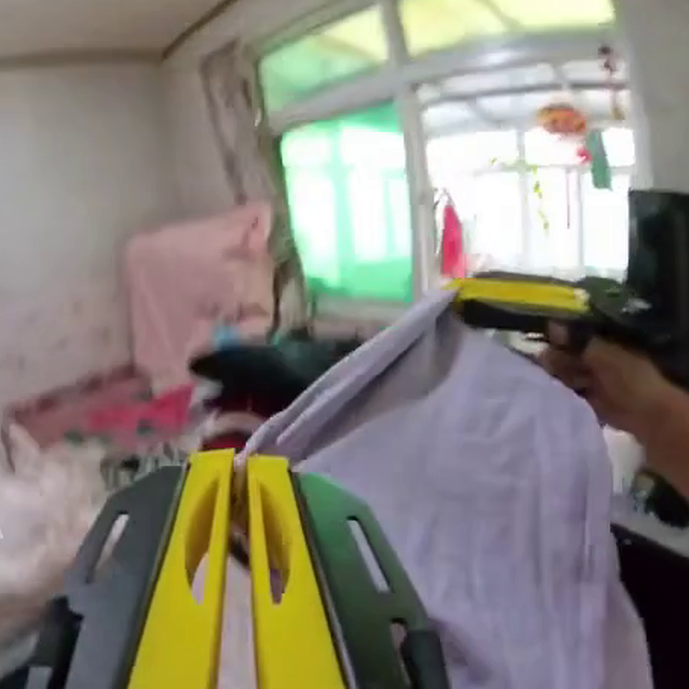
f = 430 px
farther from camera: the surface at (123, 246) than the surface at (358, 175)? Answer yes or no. Yes
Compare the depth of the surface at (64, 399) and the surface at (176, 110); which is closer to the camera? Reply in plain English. The surface at (64, 399) is closer.
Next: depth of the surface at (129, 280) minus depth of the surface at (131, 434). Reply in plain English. Around 1.0 metres deeper.
